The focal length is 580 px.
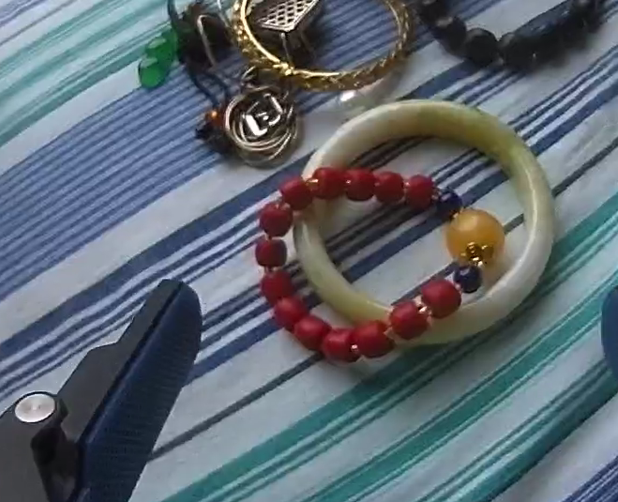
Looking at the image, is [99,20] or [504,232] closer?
[504,232]

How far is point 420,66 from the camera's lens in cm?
19.5

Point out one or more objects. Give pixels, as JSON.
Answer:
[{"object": "red bead bracelet", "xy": [300, 311]}, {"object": "gold bangle", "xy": [394, 1]}, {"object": "pale jade bangle", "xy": [525, 189]}, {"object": "black bead bracelet", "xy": [553, 20]}]

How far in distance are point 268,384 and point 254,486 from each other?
0.099 feet

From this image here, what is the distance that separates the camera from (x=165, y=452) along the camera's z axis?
0.16 m

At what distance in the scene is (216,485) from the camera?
155 millimetres

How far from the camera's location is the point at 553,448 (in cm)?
14.2

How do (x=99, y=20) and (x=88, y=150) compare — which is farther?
(x=99, y=20)

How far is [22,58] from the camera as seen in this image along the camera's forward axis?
0.764ft

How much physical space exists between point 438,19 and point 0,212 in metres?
0.18

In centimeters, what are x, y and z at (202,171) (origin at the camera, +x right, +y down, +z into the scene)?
(-3.7, -2.6, 19.3)

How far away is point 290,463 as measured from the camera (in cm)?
15.4

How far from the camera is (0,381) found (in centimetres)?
17.7

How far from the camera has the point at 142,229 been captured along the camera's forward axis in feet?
0.62

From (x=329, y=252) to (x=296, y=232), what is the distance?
13 mm

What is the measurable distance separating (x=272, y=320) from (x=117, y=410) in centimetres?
8.9

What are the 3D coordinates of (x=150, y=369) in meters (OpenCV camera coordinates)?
(-0.028, 0.021, 0.097)
